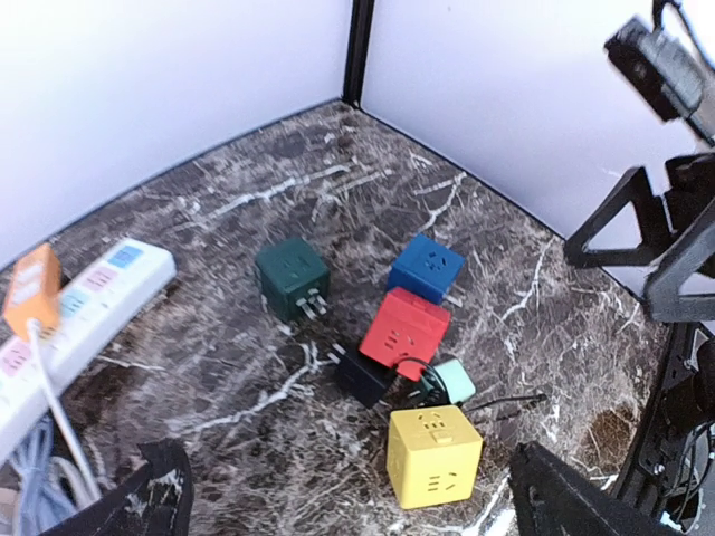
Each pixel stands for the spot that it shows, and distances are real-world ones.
pixel column 364, row 67 distance from pixel column 118, row 152: 0.50 meters
depth of pixel column 409, row 105: 0.68 meters
closest to lens, pixel column 563, row 458 or pixel column 118, row 152: pixel column 563, row 458
measured depth of pixel column 244, row 45: 0.51 meters
farther one between pixel column 545, row 429 and pixel column 364, row 67: pixel column 364, row 67
sensor-to-pixel column 429, row 283 distance: 0.37 meters
